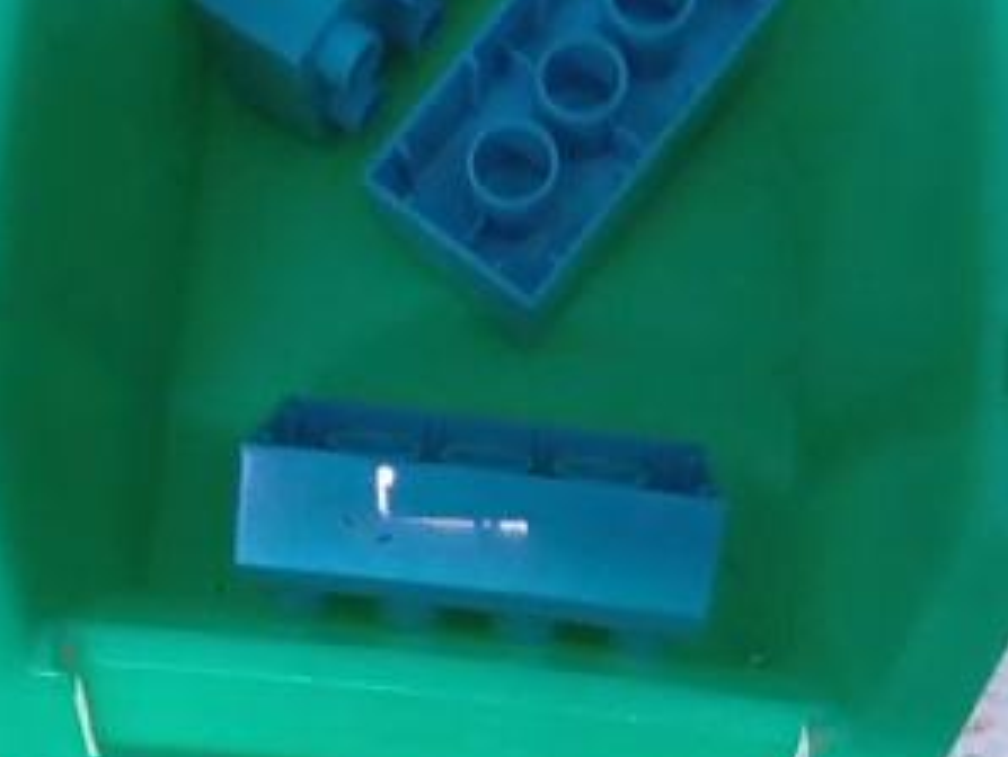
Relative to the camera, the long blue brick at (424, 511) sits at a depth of 17.4cm.
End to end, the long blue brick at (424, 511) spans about 6.3cm.
